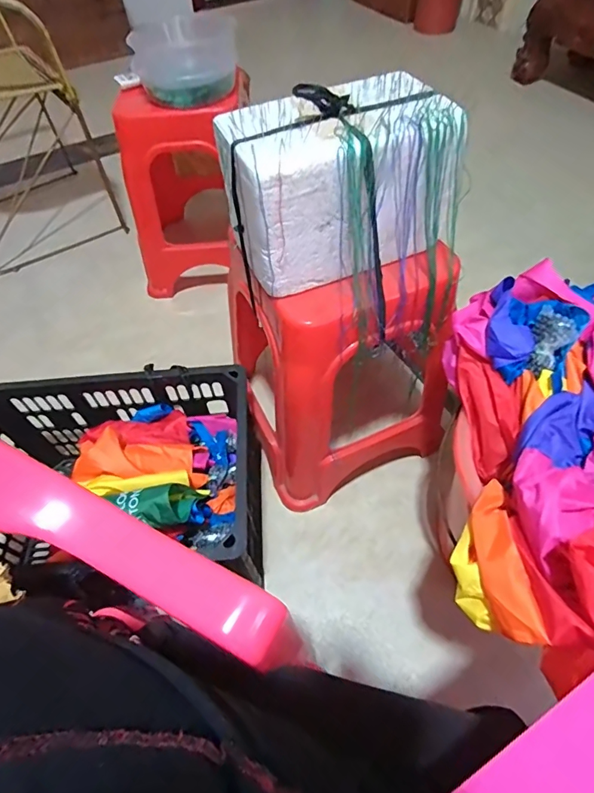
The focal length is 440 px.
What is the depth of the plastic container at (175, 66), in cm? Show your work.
Opposite edges: (131, 63), (236, 63)
Real size: about 23.4 cm
Apparent size = 236 - 131 = 105 px
Distance from the camera = focal length * real size / apparent size = 440 * 23.4 / 105 = 98.1 cm
